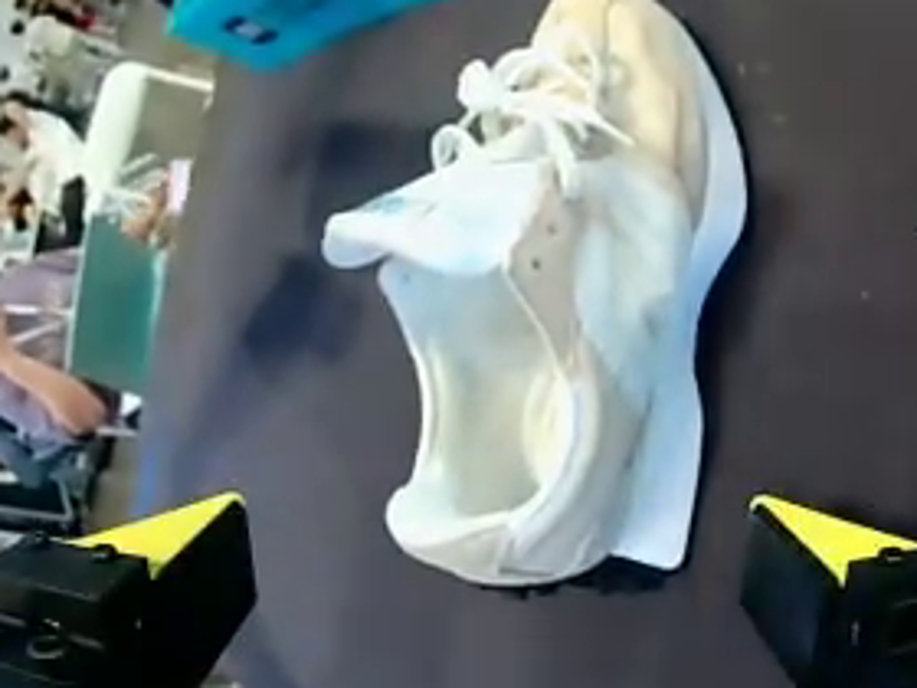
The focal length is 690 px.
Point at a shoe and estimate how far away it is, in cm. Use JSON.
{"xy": [555, 276], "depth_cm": 23.3}
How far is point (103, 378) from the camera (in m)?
1.25
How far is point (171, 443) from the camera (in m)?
0.77
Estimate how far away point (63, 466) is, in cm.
359.9
